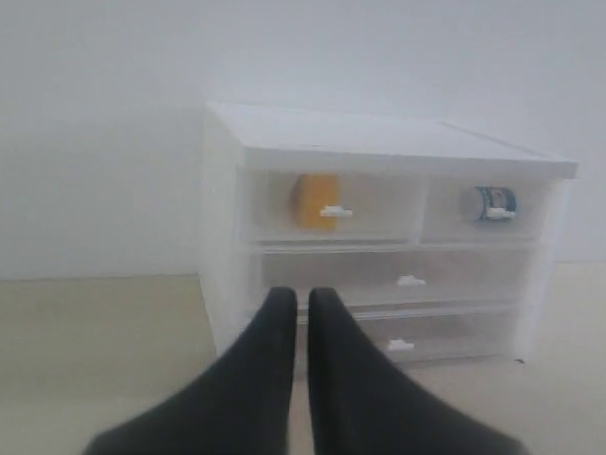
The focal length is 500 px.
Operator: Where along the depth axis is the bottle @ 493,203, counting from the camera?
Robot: about 19.8in
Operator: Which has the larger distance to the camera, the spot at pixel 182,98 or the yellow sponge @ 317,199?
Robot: the spot at pixel 182,98
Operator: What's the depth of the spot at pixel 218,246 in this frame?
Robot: about 20.4in
